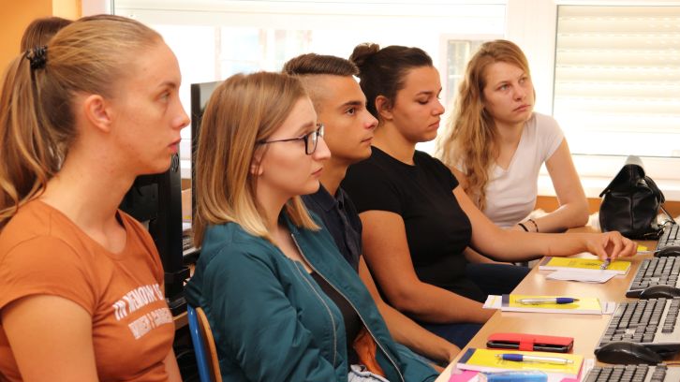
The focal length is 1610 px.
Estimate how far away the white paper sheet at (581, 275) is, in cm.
394.3
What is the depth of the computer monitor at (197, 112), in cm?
380.2
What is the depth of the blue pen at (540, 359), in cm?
306.0
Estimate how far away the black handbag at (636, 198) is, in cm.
461.2
